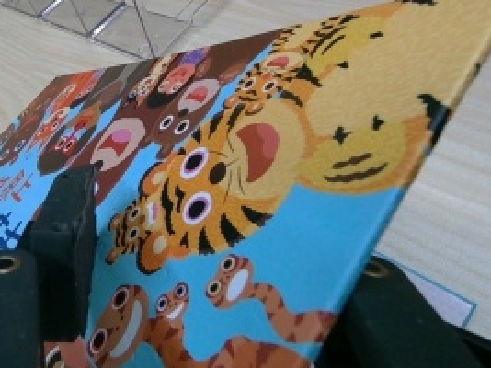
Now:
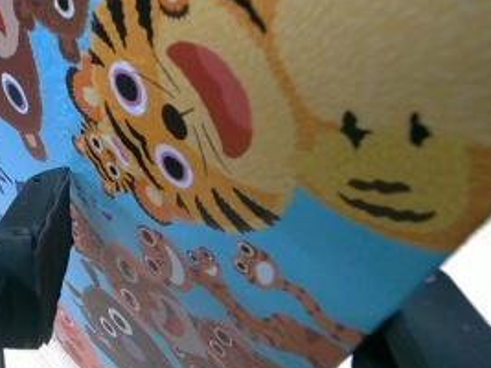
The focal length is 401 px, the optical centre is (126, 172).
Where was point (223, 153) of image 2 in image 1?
moved
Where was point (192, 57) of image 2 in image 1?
moved
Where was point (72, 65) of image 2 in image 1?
moved
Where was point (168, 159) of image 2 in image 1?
moved
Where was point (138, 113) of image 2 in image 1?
moved
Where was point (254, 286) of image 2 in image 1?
moved
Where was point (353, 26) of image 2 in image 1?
moved
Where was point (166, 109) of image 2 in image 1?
moved
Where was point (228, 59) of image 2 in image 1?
moved
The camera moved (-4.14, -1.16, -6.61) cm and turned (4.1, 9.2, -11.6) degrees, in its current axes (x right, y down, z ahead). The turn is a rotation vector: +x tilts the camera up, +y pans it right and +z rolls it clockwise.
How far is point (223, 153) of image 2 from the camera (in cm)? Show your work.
In image 1: it moved, so can't triangulate
Depth by eye ≈ 5.9 cm
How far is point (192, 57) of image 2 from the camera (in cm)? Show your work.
In image 1: it moved, so can't triangulate
Depth by eye ≈ 5.4 cm
